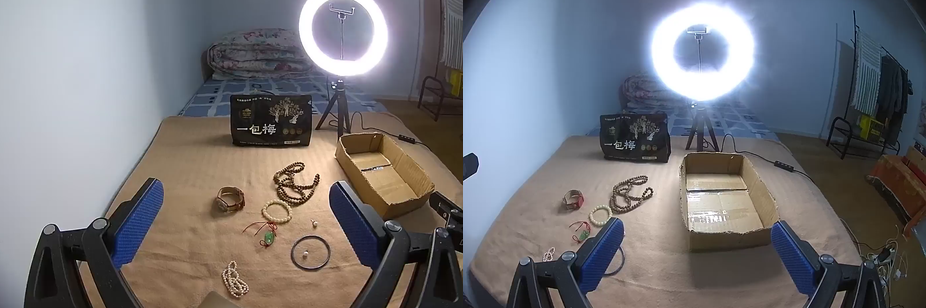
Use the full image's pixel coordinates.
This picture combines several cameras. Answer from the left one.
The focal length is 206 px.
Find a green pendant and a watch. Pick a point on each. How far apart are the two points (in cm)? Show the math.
Green pendant: pixel (269, 236), depth ≈ 33.3 cm
Watch: pixel (231, 200), depth ≈ 41.8 cm
Difference in the image plane ≈ 8.6 cm
Depth difference = 41.8 − 33.3 = 8.5 cm
Distance = √(difference in the image plane² + depth difference²) = √(8.6² + 8.5²) = 12.1 cm
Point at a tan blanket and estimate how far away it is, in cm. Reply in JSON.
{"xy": [184, 167], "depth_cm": 52.2}
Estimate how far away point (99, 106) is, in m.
0.39
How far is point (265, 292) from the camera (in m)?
0.23
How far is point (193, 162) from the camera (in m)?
0.54
